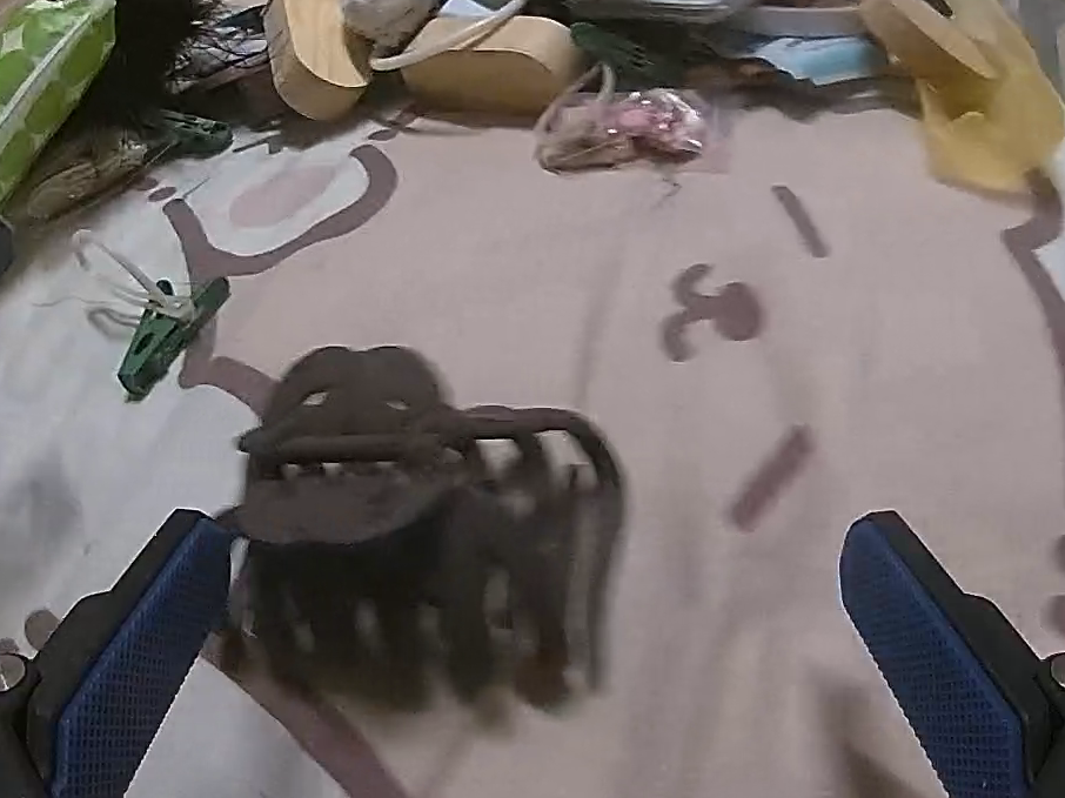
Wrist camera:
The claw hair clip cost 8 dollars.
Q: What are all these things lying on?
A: A pale pink and white printed cloth
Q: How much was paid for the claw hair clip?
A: 8 dollars
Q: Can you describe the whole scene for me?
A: Two blue-padded gripper jaws are open over a pink and white cloth printed with a cartoon face, with a large dark claw hair clip between them. A small green clip with pale string lies to the left. Along the far edge is a clutter of items, including light wooden pieces, a shiny pink packet, a green and white packet and something yellow.
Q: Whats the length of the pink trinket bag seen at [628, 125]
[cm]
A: around 6.5 centimeters
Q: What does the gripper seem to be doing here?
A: Reaching to pick up a hair clip
